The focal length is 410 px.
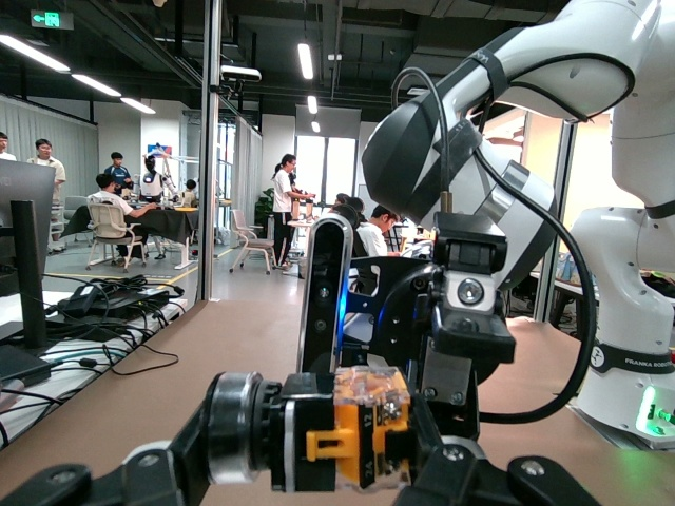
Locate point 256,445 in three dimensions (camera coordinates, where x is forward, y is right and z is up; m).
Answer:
(0.124, -0.026, -0.057)

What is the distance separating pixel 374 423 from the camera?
124mm

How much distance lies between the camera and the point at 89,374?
81.1 cm

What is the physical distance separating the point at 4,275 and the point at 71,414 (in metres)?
0.48

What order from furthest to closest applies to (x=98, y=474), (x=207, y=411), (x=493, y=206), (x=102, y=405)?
(x=102, y=405), (x=98, y=474), (x=493, y=206), (x=207, y=411)

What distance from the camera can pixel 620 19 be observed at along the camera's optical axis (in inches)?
16.06

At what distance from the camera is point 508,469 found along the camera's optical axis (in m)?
0.10

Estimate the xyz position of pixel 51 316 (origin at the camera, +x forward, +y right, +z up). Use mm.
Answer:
(1084, -775, -158)

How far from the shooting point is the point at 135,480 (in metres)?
0.10

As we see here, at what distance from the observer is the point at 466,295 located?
0.23 metres

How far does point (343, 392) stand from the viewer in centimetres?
13.1

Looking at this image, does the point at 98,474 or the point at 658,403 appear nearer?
the point at 98,474

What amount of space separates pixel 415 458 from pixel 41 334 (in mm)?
1079

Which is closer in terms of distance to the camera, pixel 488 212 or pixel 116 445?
pixel 488 212

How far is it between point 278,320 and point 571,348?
882 millimetres

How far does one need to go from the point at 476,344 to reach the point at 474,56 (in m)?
0.33

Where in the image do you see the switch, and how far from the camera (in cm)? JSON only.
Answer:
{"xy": [348, 428], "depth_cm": 12.3}

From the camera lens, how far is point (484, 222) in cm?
26.7
